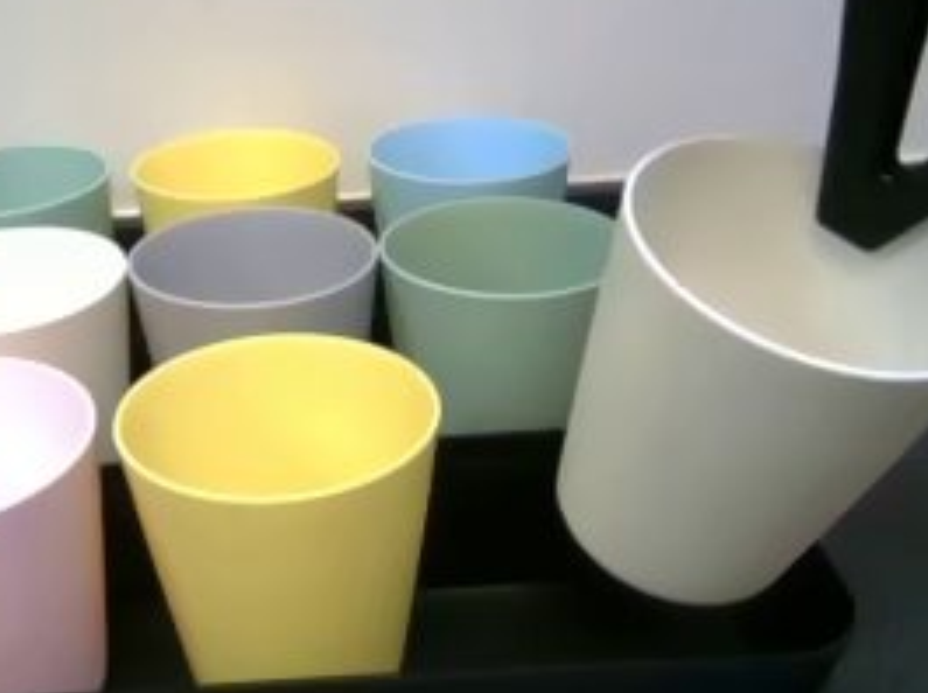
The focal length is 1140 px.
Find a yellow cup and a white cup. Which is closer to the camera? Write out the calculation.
Yellow cup: pixel (278, 428), depth ~ 29.4 cm
White cup: pixel (744, 281), depth ~ 25.2 cm
Compare the depths: 25.2 < 29.4
Closer: white cup
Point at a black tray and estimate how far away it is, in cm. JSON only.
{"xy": [572, 677], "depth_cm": 25.0}
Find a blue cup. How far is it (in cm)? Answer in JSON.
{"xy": [464, 141], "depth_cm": 43.0}
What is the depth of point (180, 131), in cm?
45.7
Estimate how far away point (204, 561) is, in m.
0.243
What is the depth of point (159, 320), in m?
0.328
